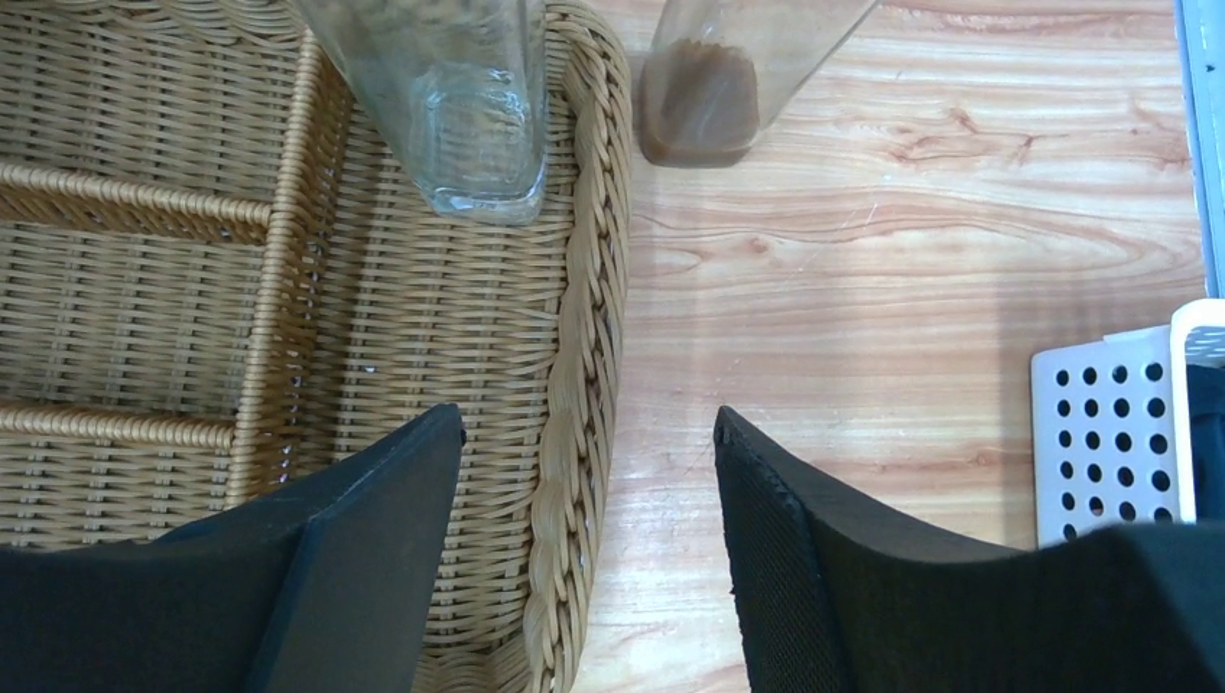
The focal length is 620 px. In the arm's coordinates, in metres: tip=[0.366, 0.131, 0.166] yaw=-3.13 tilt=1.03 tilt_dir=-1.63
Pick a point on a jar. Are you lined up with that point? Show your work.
Jar: at (737, 49)
Going straight down, the gripper lands at: (567, 430)
Error right in the image ~ 0.054 m
Error up in the image ~ 0.128 m
Image right, in the arm's axes = (cos(yaw), sin(yaw)) = (cos(-3.13), sin(-3.13)) = (-1.000, -0.012)
Image up, in the arm's axes = (-sin(yaw), cos(yaw)) = (0.012, -1.000)
Move = error right * image right + error up * image up = 0.054 * (-1.000, -0.012) + 0.128 * (0.012, -1.000) = (-0.052, -0.129) m
Target = tip + move = (0.366, 0.131) + (-0.052, -0.129) = (0.314, 0.002) m
Distance to move = sqrt((-0.052)**2 + (-0.129)**2) = 0.139 m
Lined up (within 0.02 m)? 0.139 >= 0.02, so no
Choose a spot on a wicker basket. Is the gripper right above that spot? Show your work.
Wicker basket: at (214, 241)
Going straight down, the gripper lands at: (567, 430)
Error right in the image ~ -0.155 m
Error up in the image ~ 0.083 m
Image right, in the arm's axes = (cos(yaw), sin(yaw)) = (cos(-3.13), sin(-3.13)) = (-1.000, -0.012)
Image up, in the arm's axes = (-sin(yaw), cos(yaw)) = (0.012, -1.000)
Move = error right * image right + error up * image up = -0.155 * (-1.000, -0.012) + 0.083 * (0.012, -1.000) = (0.156, -0.081) m
Target = tip + move = (0.366, 0.131) + (0.156, -0.081) = (0.522, 0.050) m
Distance to move = sqrt(0.156**2 + (-0.081)**2) = 0.176 m
Lined up (within 0.02 m)? 0.176 >= 0.02, so no
